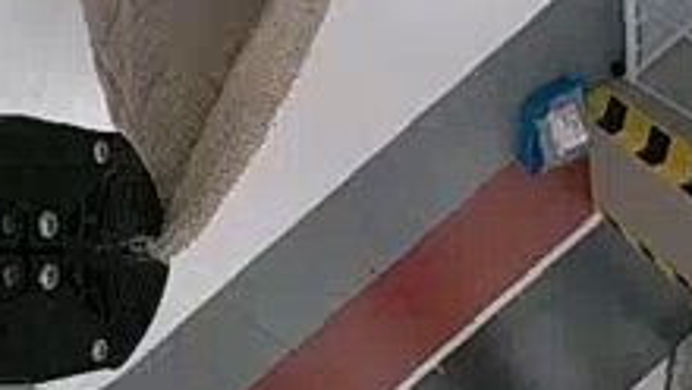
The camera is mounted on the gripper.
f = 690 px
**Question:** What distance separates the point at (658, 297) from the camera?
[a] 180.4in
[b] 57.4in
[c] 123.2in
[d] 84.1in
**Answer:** a

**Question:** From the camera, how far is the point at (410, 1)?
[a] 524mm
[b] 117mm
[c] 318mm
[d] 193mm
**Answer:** a

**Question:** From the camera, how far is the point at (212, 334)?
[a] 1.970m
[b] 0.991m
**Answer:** a

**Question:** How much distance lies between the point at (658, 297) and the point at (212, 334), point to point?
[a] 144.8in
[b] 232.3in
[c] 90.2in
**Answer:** a

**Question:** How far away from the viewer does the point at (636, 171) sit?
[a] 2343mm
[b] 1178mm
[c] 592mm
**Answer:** a

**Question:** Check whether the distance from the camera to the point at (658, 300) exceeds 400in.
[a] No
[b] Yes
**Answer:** a

